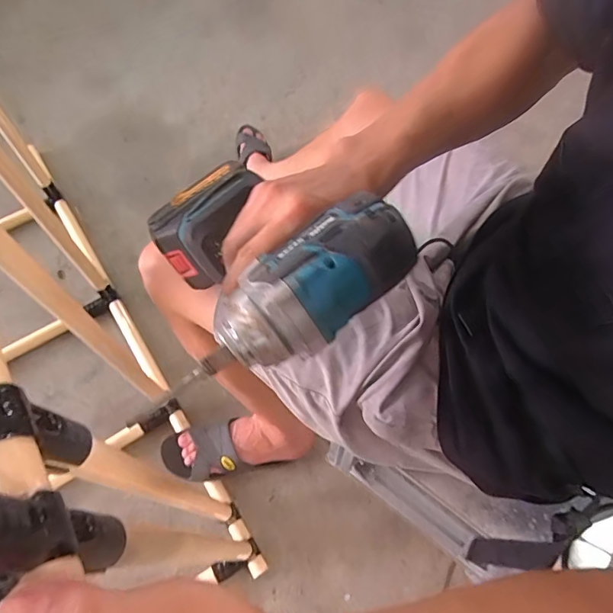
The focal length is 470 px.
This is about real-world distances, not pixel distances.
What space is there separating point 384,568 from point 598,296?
665mm

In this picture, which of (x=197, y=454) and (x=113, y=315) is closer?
(x=197, y=454)

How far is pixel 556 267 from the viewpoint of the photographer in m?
0.359

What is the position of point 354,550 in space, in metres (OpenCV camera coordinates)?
(0.084, 0.421, 0.807)

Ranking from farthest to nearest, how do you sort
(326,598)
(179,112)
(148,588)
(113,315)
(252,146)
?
1. (179,112)
2. (252,146)
3. (113,315)
4. (326,598)
5. (148,588)

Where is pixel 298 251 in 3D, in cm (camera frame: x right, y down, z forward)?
(-0.5, -3.3, 27.6)

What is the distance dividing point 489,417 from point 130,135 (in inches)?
47.92

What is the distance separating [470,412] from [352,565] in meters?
0.526

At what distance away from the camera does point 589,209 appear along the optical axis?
1.021 ft

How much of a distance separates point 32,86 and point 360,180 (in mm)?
1413

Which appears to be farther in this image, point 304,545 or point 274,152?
point 274,152

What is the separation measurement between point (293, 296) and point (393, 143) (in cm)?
17.6

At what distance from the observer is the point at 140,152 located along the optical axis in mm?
1255

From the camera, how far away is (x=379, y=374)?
433 mm

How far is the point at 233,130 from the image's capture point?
52.14 inches

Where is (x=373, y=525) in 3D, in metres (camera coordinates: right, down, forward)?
(0.116, 0.382, 0.814)

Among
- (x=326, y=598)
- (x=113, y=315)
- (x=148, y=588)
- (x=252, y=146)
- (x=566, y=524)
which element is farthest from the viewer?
(x=252, y=146)

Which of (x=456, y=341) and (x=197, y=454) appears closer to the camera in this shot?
(x=456, y=341)

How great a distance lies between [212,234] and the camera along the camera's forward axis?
0.388 m

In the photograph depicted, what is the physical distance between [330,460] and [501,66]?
606mm

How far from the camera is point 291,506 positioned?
82.6cm

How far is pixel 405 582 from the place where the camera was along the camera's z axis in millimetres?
774

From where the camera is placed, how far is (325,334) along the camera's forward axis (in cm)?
28.5
